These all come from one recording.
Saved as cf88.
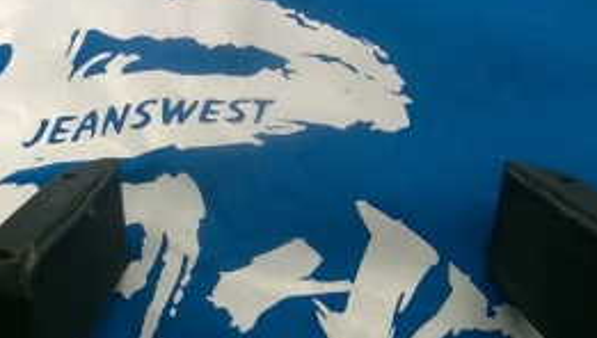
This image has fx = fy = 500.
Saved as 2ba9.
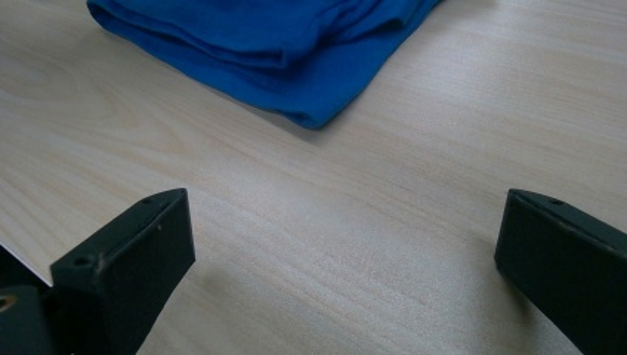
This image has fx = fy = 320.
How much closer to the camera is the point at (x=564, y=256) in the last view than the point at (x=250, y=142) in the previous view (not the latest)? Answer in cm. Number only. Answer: 3.3
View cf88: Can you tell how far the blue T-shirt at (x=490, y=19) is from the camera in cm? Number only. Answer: 12.0
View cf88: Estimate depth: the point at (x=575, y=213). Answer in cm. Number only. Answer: 7.6
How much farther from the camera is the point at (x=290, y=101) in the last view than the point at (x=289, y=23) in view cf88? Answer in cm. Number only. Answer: 2.0
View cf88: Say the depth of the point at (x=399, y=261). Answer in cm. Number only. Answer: 9.3
